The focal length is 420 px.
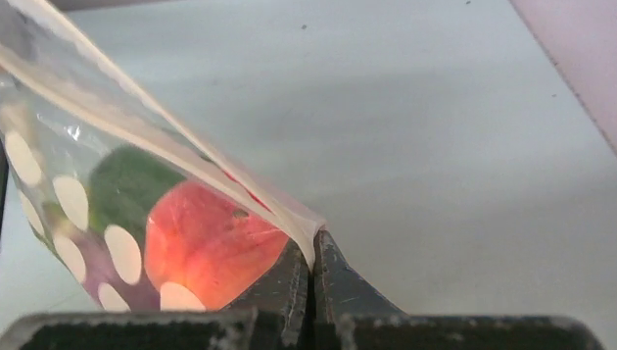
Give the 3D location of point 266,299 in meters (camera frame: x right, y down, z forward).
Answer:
(-0.008, 0.025, 0.084)

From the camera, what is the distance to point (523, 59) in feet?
1.95

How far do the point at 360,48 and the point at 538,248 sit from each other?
34.0 centimetres

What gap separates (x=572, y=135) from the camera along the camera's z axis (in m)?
0.53

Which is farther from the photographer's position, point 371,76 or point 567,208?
point 371,76

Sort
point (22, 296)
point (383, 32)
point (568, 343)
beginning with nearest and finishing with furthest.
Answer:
point (568, 343) < point (22, 296) < point (383, 32)

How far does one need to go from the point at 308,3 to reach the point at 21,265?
0.50 m

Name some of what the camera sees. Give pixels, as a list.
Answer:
- zipper (116, 130)

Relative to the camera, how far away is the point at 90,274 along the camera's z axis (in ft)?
0.77

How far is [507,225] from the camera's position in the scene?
1.500ft

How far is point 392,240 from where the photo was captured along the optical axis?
44.2 cm

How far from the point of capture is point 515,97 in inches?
21.89

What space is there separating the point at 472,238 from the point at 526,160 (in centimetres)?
13.5

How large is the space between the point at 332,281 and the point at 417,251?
0.36 m

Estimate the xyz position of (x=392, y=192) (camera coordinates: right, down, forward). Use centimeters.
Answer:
(9.4, 2.0, 47.3)

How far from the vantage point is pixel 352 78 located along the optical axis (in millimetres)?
559

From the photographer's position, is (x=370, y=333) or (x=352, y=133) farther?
(x=352, y=133)

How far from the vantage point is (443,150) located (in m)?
0.51
